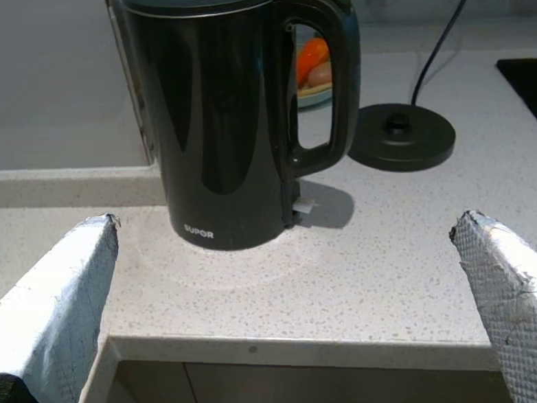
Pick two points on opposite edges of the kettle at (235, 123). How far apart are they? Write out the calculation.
Real size: about 16.9 cm
Edges: (152, 123), (355, 123)
Apparent size = 355 - 152 = 203 px
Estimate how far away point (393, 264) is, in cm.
42.3
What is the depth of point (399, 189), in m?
0.498
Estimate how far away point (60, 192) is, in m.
0.493
